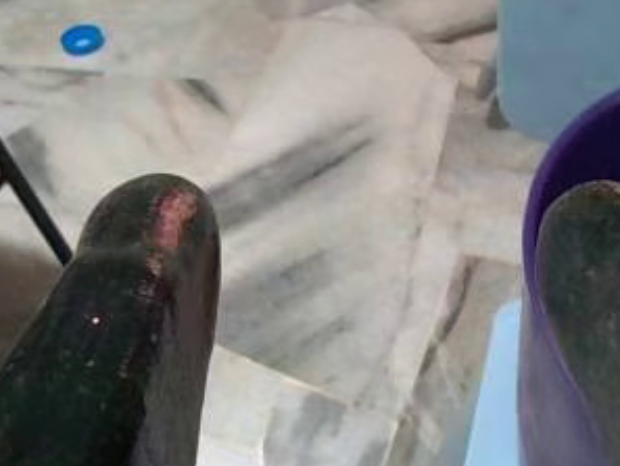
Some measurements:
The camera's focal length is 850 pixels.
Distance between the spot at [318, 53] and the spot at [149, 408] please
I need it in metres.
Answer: ~1.36m
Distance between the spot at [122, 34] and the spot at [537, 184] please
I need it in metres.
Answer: ~1.21m
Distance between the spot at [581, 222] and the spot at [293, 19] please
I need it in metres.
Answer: ~1.41m
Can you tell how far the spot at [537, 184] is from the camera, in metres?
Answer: ~0.37m
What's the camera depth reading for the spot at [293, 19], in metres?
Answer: ~1.45m
